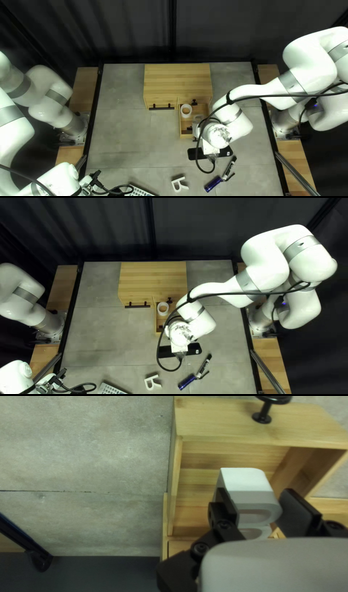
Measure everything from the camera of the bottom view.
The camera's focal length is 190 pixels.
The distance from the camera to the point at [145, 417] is 8.3 in.
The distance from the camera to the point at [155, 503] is 13.7 in.
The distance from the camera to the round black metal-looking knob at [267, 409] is 6.5 in.
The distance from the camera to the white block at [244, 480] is 6.3 in.
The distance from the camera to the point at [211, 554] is 3.1 in.
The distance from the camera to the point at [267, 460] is 10.0 in.
